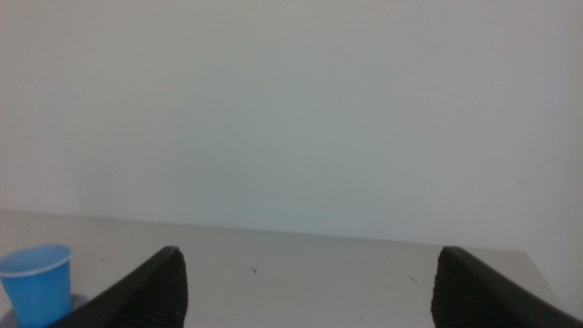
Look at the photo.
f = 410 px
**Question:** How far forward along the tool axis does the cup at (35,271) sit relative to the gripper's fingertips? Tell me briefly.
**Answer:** Approximately 237 mm.

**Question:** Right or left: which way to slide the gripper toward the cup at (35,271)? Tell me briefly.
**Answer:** The cup at (35,271)? left.

